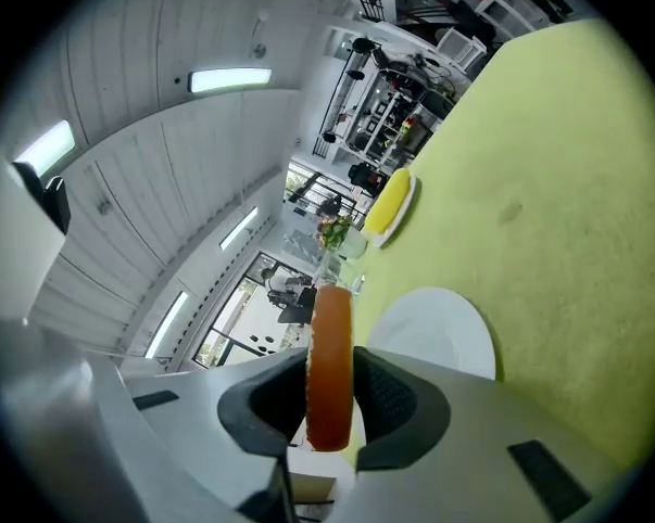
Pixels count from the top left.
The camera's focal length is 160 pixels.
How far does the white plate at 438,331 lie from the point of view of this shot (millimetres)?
About 108 millimetres
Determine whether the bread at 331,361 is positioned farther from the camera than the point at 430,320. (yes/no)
No
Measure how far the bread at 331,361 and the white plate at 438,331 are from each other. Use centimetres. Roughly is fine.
About 9 centimetres
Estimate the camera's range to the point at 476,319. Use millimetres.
About 80 millimetres
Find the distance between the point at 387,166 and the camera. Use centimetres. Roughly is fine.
About 259 centimetres
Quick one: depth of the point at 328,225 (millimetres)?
About 430 millimetres
